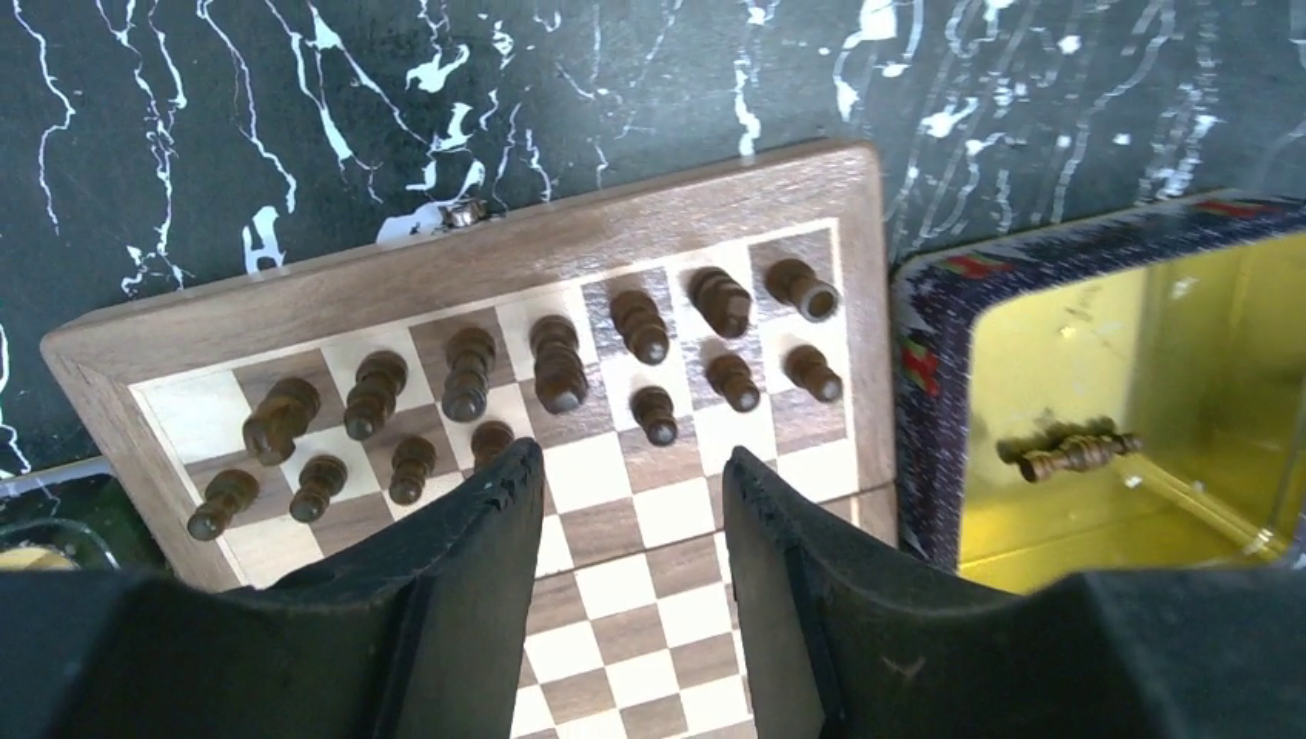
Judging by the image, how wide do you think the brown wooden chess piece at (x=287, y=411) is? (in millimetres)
15 mm.
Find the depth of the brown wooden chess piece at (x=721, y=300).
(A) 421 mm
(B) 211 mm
B
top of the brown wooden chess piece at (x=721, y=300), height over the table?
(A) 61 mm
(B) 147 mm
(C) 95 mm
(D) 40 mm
A
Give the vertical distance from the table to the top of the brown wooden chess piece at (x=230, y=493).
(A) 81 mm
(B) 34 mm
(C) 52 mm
C
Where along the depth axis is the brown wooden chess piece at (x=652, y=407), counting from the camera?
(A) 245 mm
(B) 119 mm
A
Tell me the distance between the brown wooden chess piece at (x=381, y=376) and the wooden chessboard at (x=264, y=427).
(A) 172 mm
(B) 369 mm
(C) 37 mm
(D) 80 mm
C
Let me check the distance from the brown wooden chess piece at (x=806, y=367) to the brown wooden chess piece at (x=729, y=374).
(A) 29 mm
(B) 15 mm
A
